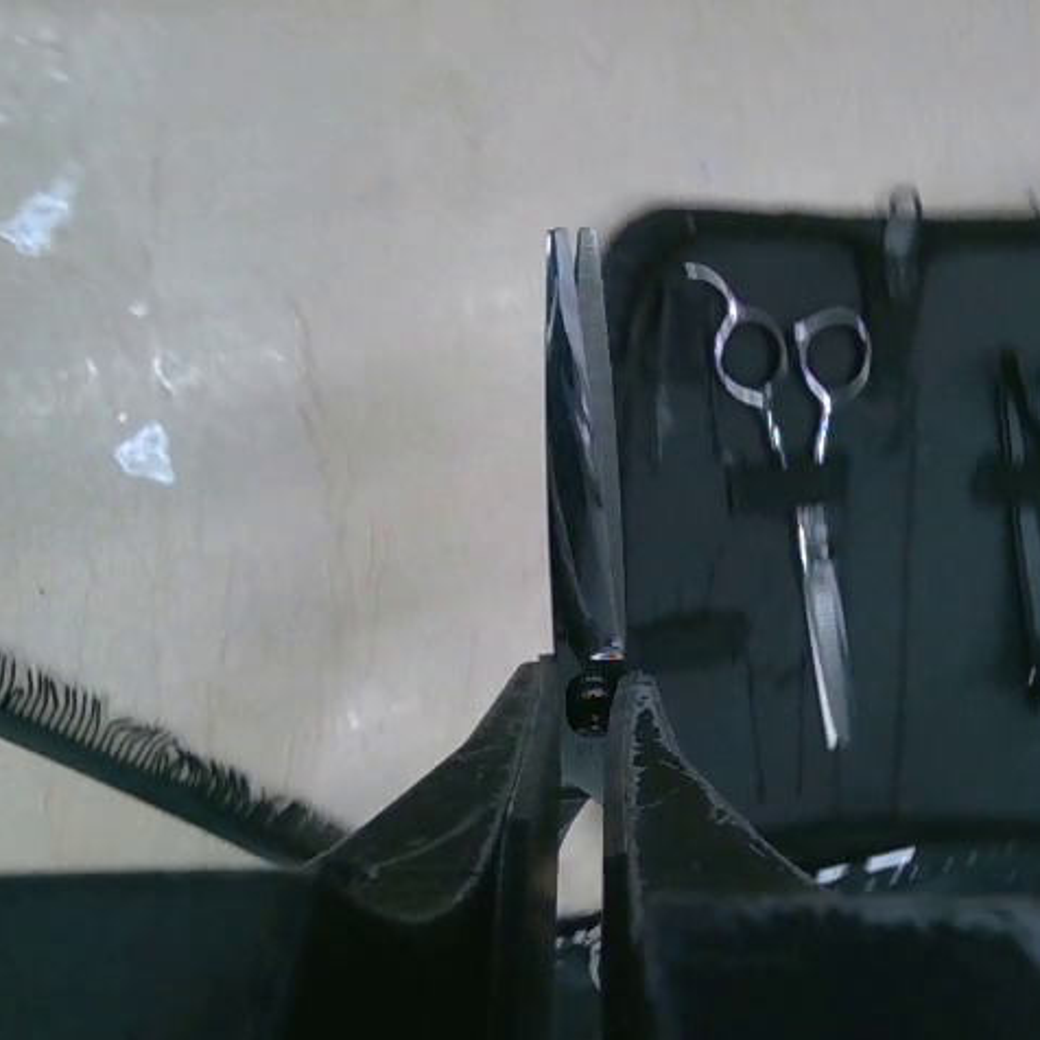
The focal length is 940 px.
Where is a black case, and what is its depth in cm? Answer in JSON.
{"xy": [964, 289], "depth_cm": 30.4}
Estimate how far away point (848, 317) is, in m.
0.299
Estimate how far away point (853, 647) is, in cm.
32.1
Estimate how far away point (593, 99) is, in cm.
27.9
